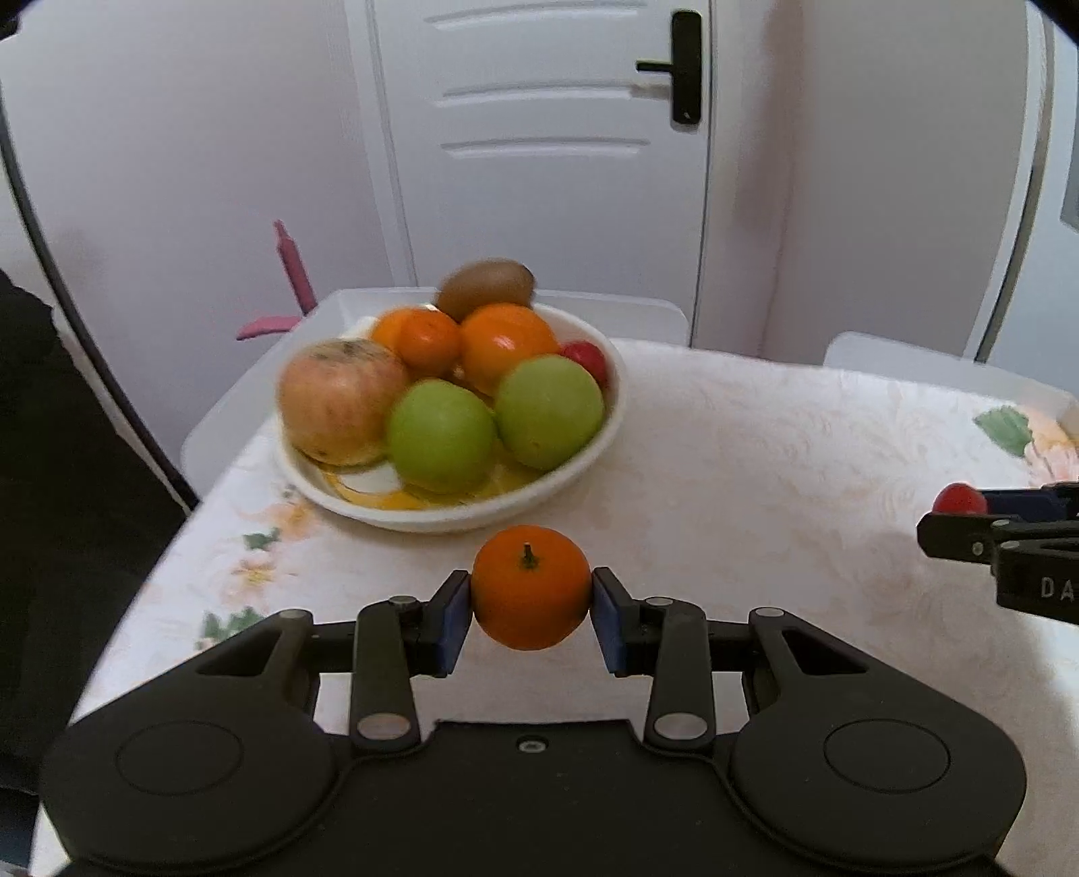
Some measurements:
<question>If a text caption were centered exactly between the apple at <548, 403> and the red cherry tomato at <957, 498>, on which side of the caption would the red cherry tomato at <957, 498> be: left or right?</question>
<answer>right</answer>
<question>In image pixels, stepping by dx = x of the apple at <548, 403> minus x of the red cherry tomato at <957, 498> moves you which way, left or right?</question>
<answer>left</answer>
